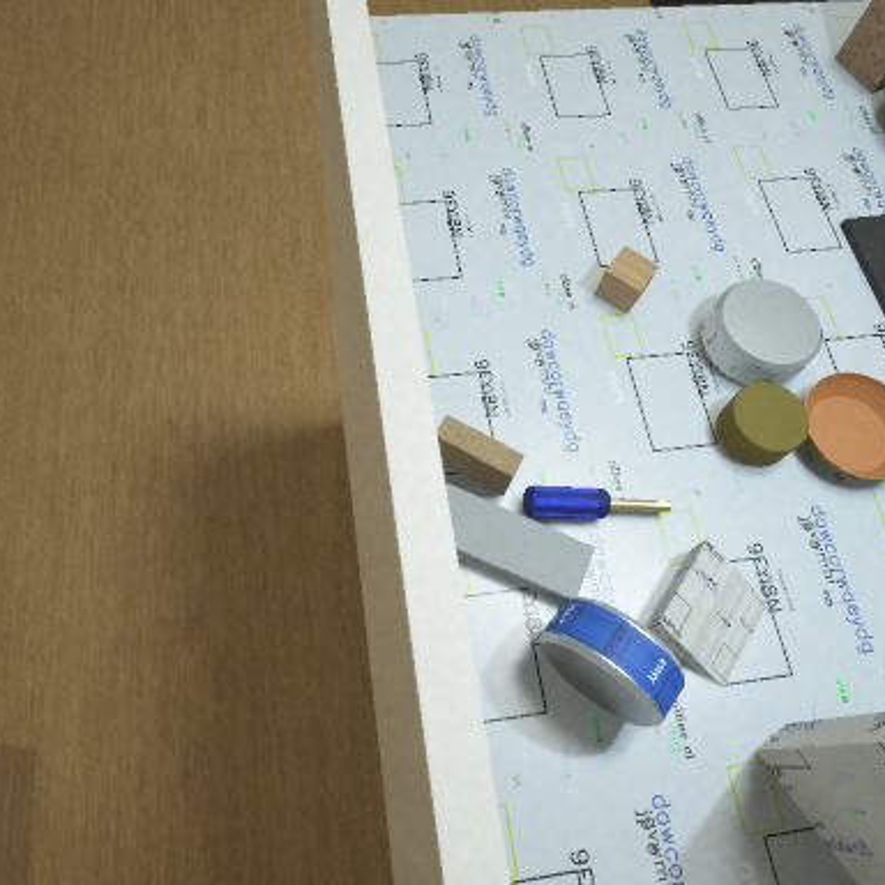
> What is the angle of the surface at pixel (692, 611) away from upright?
62 deg
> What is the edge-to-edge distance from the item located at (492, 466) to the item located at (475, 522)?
1.4 cm
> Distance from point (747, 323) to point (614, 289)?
10.5 cm
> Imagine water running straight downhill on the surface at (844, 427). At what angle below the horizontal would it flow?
0 deg
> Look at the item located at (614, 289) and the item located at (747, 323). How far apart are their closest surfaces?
5.3 cm
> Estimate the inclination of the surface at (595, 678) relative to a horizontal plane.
89 deg
